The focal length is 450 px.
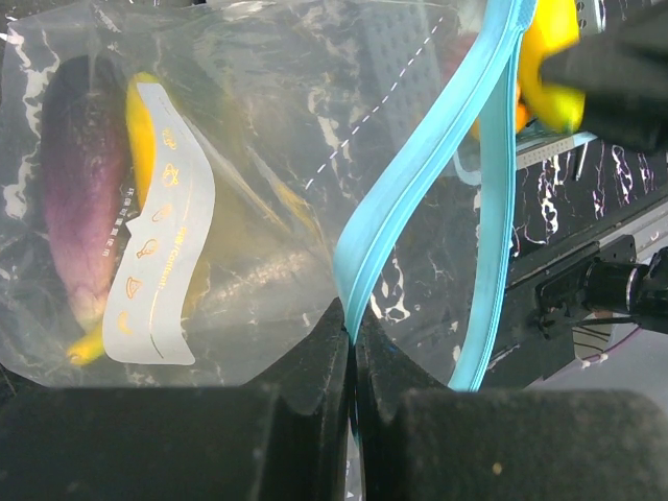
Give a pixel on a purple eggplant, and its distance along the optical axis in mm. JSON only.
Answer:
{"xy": [78, 198], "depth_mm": 294}

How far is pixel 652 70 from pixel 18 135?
0.345 m

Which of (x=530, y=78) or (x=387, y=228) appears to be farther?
(x=530, y=78)

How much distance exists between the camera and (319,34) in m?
0.363

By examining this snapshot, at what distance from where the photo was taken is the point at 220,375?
1.128 feet

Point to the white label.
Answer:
[159, 251]

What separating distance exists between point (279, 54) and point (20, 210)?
8.08 inches

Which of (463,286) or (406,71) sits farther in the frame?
(463,286)

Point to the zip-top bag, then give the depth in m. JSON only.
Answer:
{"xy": [258, 125], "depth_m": 0.345}

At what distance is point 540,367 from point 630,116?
36.7cm

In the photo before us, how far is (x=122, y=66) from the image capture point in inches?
11.81

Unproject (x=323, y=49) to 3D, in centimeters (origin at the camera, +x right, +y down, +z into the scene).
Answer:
(-0.8, -16.2, 36.5)

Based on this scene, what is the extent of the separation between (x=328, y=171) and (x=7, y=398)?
0.872 ft

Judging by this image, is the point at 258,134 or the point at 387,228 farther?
the point at 258,134

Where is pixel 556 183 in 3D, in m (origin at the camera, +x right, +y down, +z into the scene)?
(0.261, -0.079, 0.514)

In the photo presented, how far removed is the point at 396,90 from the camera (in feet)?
1.298

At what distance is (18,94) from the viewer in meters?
0.276

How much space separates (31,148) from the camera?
281 mm

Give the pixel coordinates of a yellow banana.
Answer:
[141,125]

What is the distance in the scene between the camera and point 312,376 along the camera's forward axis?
0.083m

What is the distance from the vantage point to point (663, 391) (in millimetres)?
670
